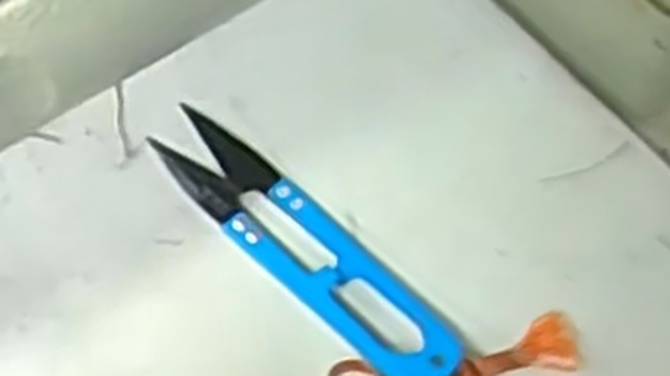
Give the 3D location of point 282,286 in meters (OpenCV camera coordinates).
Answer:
(-0.013, 0.025, 0.308)

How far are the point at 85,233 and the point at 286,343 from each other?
2.46 inches

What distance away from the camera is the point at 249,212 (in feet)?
1.043

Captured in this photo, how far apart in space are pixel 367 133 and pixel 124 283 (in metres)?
0.074

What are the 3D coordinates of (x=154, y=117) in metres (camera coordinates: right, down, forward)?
(-0.049, -0.019, 0.335)

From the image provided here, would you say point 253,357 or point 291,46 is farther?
point 291,46

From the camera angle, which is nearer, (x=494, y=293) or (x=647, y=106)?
(x=494, y=293)

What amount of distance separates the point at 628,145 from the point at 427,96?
5.5 cm

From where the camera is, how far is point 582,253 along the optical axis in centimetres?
31.0

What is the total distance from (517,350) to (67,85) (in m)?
0.137

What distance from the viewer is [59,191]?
0.329 meters

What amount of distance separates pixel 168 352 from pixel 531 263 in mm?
93

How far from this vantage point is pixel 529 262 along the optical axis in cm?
31.0

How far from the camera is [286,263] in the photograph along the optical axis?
31.0 cm

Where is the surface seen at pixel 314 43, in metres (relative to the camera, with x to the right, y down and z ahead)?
(-0.006, -0.040, 0.338)

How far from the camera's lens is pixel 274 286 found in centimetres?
30.8

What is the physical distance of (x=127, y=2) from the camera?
207mm

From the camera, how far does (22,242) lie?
32.3cm

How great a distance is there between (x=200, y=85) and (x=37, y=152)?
0.153 ft

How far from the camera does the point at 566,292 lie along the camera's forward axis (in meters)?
0.306
